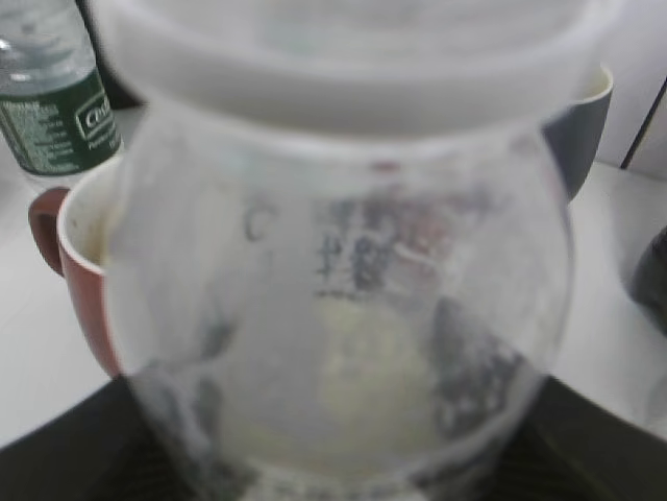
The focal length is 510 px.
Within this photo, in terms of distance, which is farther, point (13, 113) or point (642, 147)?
point (642, 147)

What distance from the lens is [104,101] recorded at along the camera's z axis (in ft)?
0.940

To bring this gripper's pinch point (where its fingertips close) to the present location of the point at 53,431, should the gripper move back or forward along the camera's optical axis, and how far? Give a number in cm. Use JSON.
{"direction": "back", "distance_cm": 5.2}

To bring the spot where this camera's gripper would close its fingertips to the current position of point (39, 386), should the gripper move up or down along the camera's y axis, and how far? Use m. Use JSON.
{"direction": "down", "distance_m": 0.041}

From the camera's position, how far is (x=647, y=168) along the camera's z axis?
34.6 centimetres

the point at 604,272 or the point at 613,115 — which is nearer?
the point at 604,272

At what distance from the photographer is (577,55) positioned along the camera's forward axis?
295mm

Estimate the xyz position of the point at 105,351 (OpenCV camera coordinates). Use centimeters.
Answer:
(-8.3, 4.3, 18.6)

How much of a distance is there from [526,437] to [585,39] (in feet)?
0.970

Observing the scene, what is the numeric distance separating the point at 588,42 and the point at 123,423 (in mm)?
319

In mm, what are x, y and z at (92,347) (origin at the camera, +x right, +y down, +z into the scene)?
(-92, 44, 195)

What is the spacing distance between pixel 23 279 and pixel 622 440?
27.9 centimetres

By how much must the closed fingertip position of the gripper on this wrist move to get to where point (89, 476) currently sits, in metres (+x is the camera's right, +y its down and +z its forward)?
(-0.027, 0.002, -0.063)

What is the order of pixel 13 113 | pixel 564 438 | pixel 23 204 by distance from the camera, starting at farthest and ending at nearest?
pixel 23 204
pixel 13 113
pixel 564 438

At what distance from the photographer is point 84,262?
167 millimetres

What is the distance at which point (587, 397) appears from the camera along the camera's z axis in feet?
0.747

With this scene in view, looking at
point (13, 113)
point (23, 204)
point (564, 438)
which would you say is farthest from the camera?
point (23, 204)

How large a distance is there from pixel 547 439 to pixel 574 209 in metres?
0.281

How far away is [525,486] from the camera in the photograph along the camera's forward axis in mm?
64

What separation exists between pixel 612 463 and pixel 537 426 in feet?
0.036

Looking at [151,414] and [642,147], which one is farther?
[642,147]

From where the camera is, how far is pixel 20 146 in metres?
0.272

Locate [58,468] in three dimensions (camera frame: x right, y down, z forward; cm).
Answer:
(-3.3, 2.8, 6.0)

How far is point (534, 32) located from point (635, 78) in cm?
7.8

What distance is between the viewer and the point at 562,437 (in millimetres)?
67

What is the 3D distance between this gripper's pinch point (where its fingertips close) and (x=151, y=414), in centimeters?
5.4

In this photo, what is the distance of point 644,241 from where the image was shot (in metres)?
0.300
